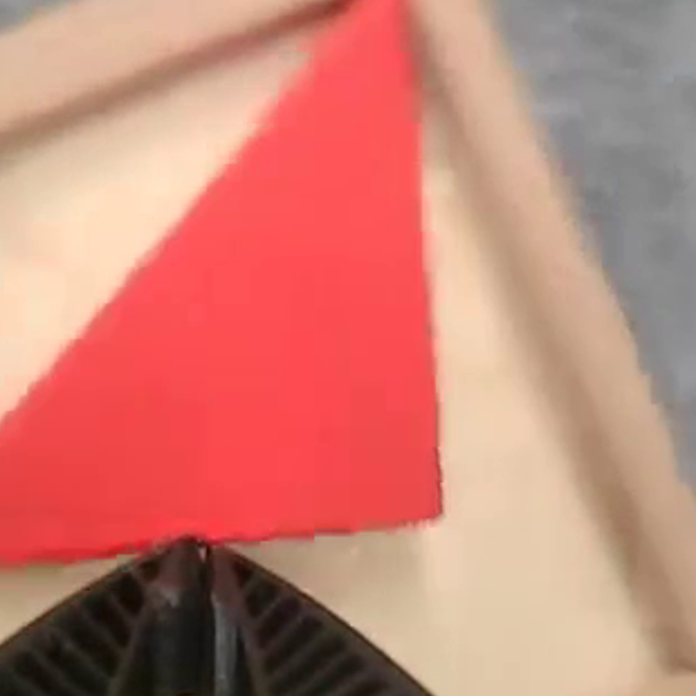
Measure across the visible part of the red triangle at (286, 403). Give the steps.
Physical size ~ 5.0 cm
Edges: (132, 274), (424, 520)
Size in the image = sqrt((424 - 132)**2 + (520 - 274)**2) = 382 px
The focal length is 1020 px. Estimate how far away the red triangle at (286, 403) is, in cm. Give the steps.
Distance = focal length * physical size / size in the image = 1020 * 5.0 / 382 = 13.4 cm
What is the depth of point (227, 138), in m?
0.135
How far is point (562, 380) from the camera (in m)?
0.148
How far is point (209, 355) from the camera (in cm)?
13.0
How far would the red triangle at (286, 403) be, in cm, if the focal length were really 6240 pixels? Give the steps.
Distance = focal length * physical size / size in the image = 6240 * 5.0 / 382 = 81.7 cm
